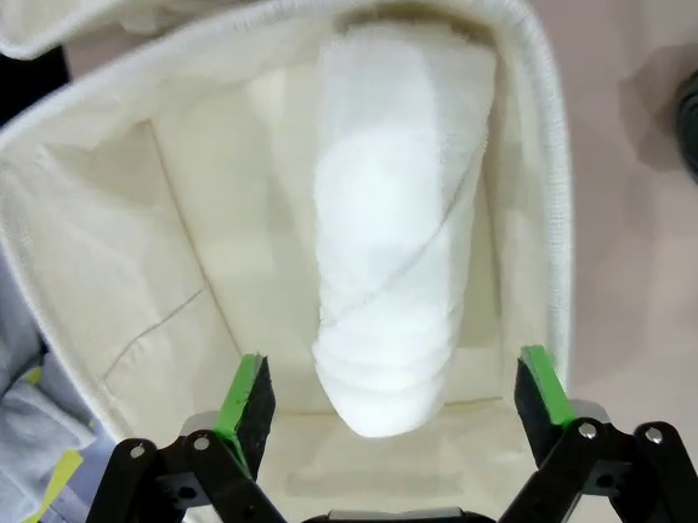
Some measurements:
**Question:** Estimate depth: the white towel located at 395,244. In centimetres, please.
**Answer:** 18.8 centimetres.

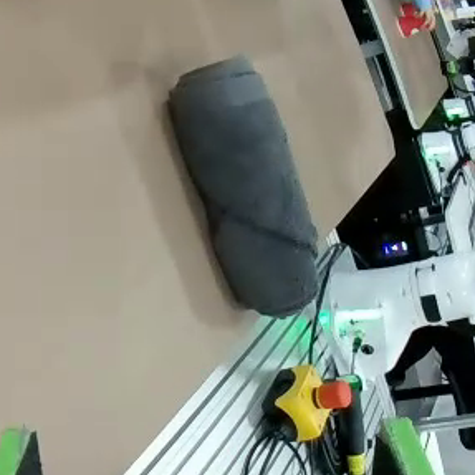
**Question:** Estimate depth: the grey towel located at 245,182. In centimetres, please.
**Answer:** 44.4 centimetres.

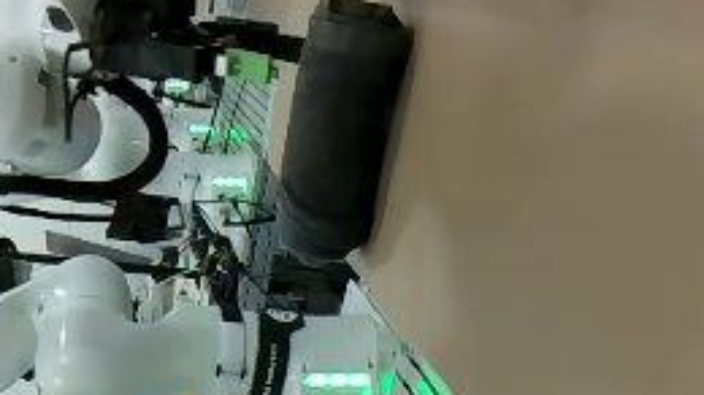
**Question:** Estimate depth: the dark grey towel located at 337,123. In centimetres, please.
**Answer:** 73.2 centimetres.

